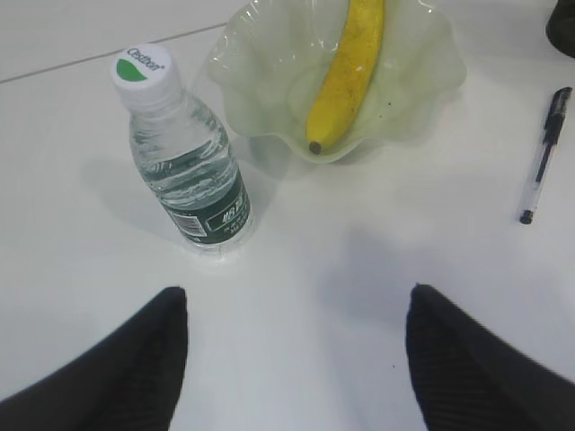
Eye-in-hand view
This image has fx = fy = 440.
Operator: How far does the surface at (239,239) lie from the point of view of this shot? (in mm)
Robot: From the lens, the surface at (239,239) is about 342 millimetres away.
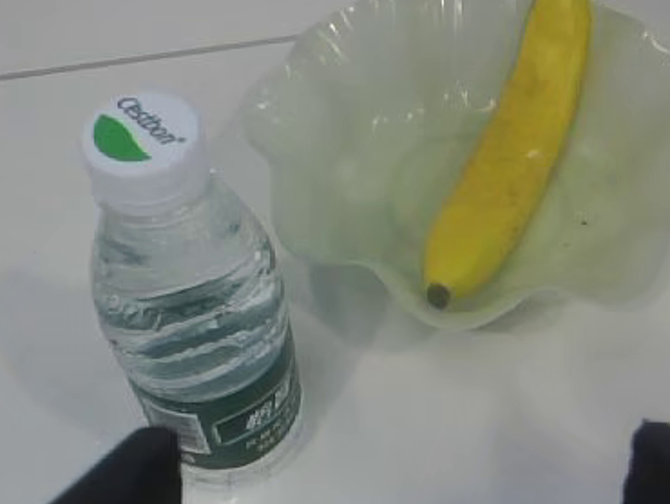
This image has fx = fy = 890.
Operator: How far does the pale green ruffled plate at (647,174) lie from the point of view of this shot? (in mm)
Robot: From the lens, the pale green ruffled plate at (647,174) is about 420 millimetres away.
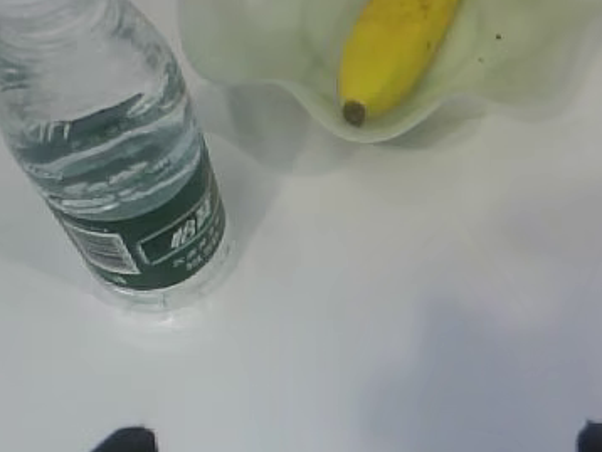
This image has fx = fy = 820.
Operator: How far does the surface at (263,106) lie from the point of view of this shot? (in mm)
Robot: From the lens, the surface at (263,106) is about 402 millimetres away.
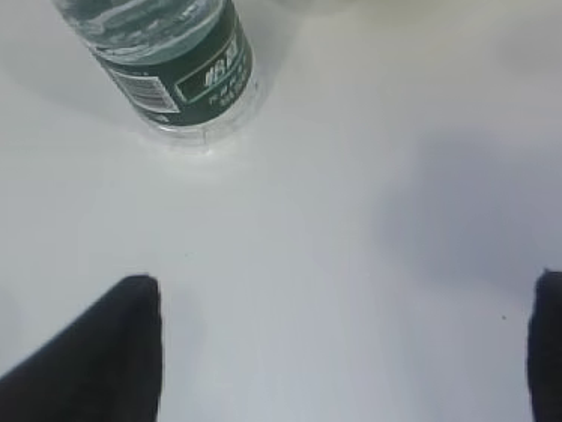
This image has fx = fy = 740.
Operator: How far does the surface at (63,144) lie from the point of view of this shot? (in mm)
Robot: From the lens, the surface at (63,144) is about 361 millimetres away.
